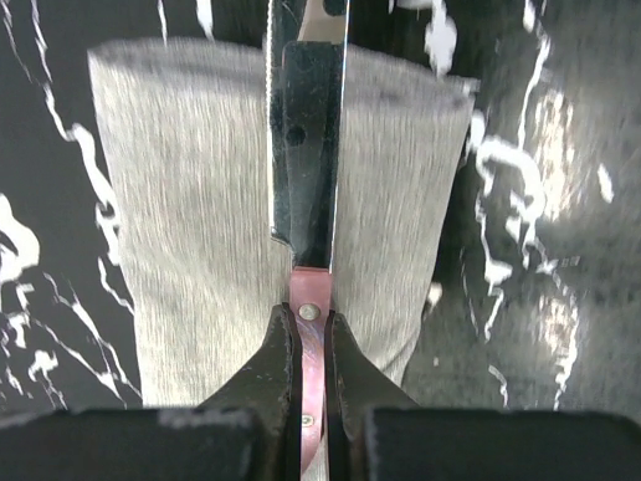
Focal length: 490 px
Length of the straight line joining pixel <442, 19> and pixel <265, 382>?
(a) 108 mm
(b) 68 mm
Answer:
(a) 108 mm
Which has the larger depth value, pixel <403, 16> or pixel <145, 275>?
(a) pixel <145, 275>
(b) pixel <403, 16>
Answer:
(a) pixel <145, 275>
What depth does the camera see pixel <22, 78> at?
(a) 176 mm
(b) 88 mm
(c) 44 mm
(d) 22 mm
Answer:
(a) 176 mm
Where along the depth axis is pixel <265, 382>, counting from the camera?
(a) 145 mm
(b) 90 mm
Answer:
(b) 90 mm
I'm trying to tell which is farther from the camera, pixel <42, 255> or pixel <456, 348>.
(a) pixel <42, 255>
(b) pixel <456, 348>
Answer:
(a) pixel <42, 255>
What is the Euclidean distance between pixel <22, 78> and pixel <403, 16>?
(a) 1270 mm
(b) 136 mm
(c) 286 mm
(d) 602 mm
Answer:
(b) 136 mm
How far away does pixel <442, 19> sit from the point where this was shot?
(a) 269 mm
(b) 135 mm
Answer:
(b) 135 mm
